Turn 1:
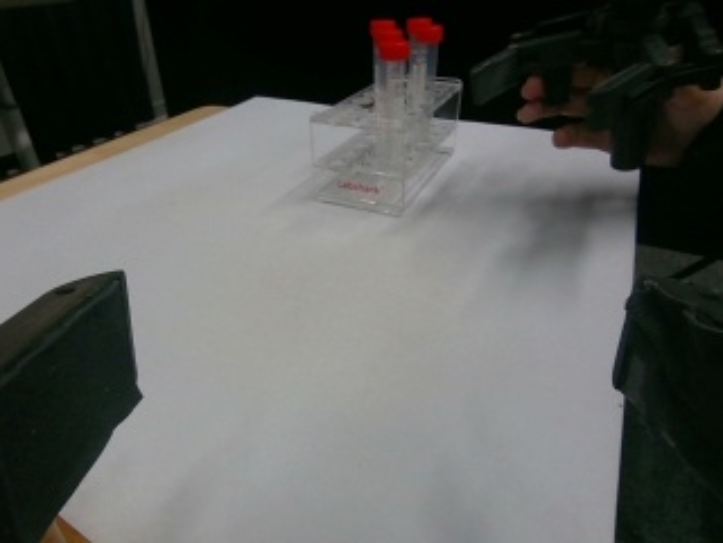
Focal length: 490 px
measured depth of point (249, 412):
22.8 cm
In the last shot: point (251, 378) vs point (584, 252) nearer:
point (251, 378)
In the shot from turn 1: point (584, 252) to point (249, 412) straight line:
25.1 cm
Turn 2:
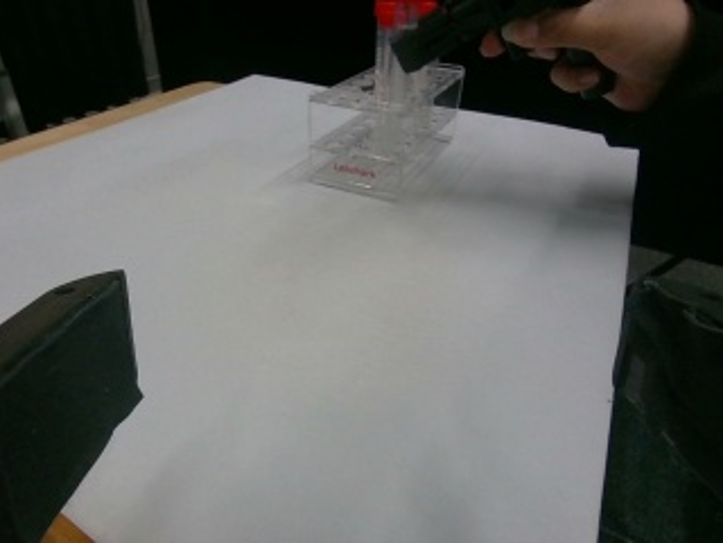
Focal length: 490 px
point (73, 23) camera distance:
206.8 cm
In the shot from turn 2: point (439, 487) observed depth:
19.1 cm
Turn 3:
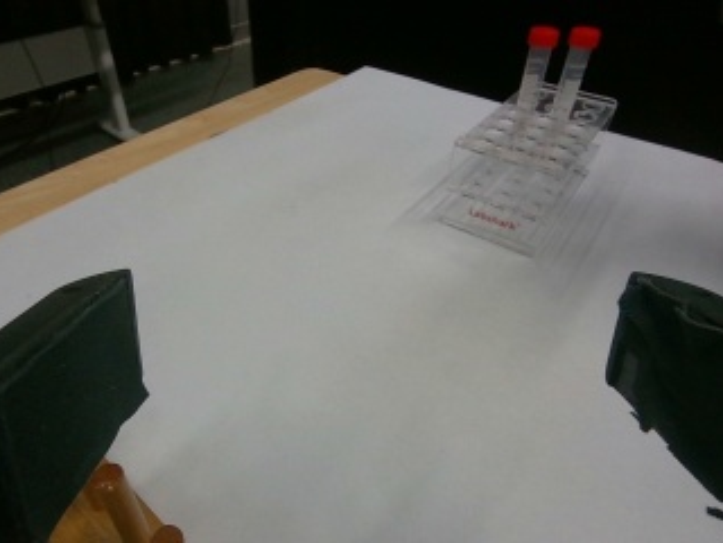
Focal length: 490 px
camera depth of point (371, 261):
36.5 cm
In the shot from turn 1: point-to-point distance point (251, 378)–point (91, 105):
249.0 cm
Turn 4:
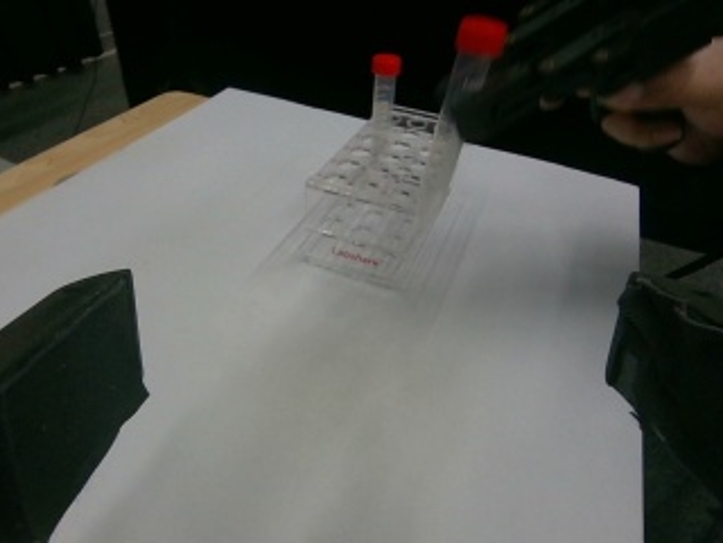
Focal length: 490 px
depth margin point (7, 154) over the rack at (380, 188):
127.5 cm
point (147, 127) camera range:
57.8 cm
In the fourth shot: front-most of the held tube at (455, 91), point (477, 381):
the held tube at (455, 91)
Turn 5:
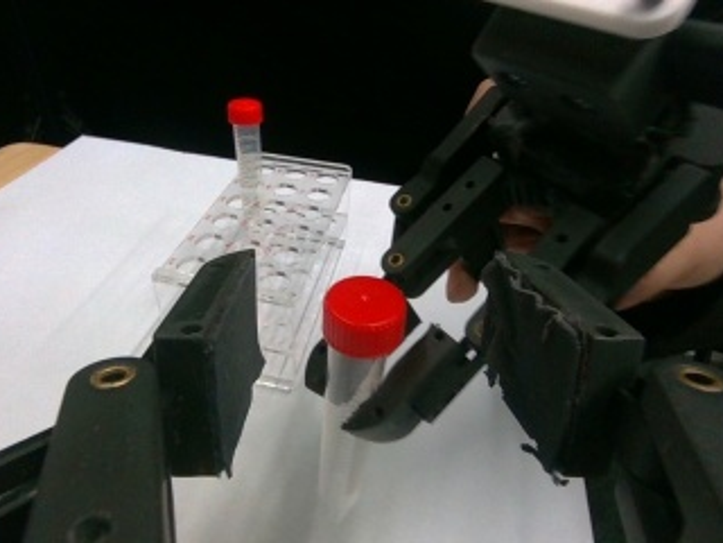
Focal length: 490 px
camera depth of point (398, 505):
24.5 cm
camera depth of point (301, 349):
31.8 cm
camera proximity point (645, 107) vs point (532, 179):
point (645, 107)
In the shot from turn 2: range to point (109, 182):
39.5 cm
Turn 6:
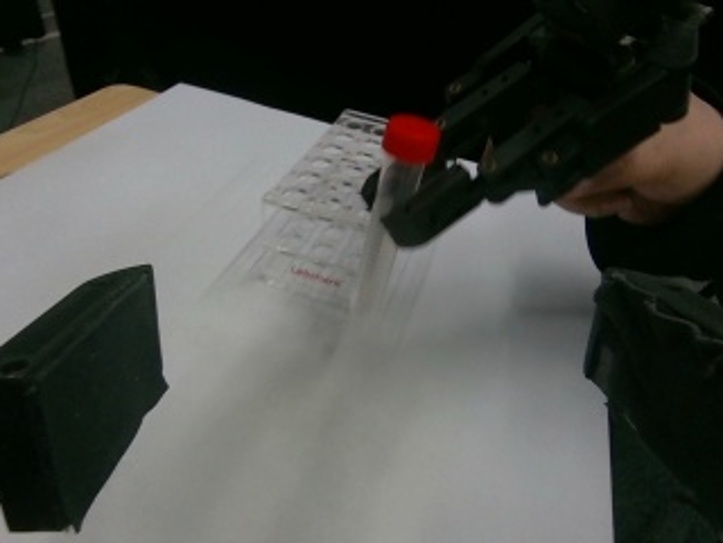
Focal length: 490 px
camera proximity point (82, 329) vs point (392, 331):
point (82, 329)
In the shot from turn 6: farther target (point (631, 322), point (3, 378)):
point (631, 322)
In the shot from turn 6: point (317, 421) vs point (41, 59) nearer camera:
point (317, 421)
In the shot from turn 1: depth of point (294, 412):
22.8 cm
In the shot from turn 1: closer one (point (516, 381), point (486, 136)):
point (516, 381)
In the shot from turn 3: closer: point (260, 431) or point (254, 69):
point (260, 431)
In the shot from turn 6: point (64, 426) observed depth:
6.5 cm
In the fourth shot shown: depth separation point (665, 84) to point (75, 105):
172.0 cm
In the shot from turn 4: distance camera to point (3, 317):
31.2 cm
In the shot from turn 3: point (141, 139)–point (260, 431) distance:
40.9 cm
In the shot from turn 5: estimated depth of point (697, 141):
13.6 cm
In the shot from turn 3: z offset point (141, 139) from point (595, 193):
7.2 cm
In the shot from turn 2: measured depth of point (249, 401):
22.0 cm
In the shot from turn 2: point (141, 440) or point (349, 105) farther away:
point (349, 105)
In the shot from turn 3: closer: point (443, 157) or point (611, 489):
point (611, 489)
